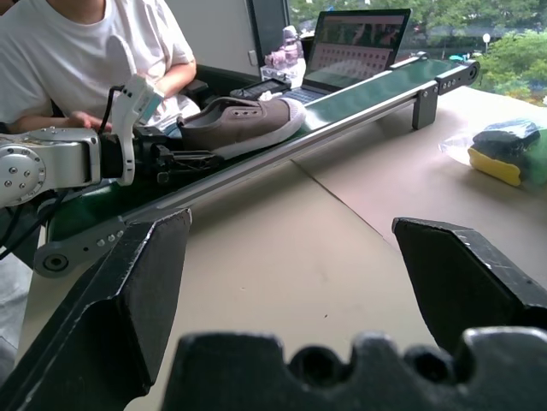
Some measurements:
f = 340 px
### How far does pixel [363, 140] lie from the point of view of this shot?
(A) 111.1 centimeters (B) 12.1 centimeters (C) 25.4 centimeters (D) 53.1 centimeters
D

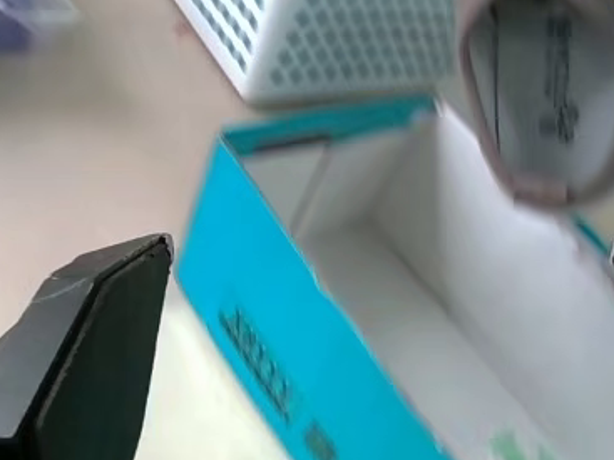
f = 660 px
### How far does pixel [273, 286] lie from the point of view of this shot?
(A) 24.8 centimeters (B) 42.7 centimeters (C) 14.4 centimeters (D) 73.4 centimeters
A

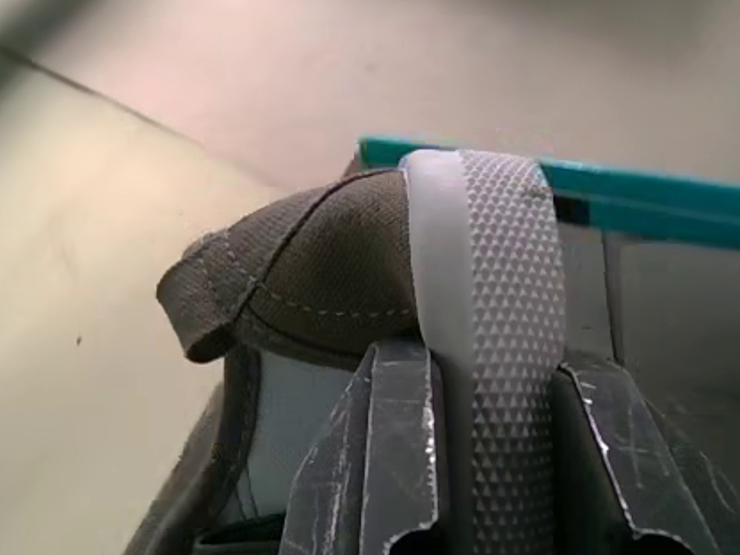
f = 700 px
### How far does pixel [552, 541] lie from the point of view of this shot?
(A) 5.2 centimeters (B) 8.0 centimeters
B

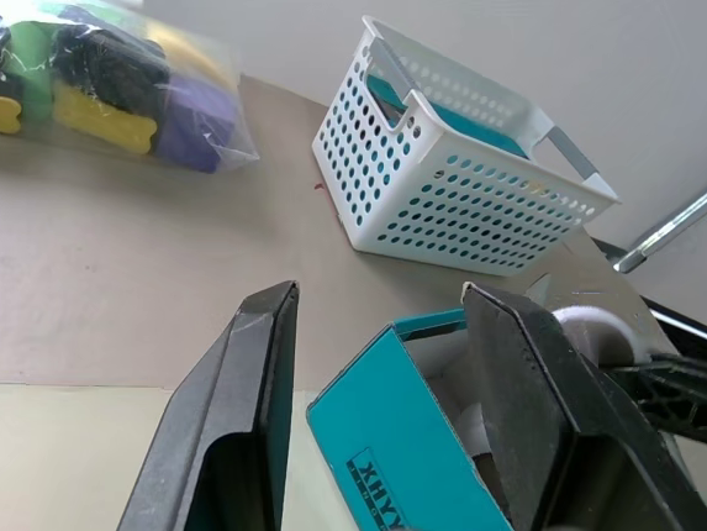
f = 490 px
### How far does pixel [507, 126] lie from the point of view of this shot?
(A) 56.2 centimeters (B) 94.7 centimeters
A

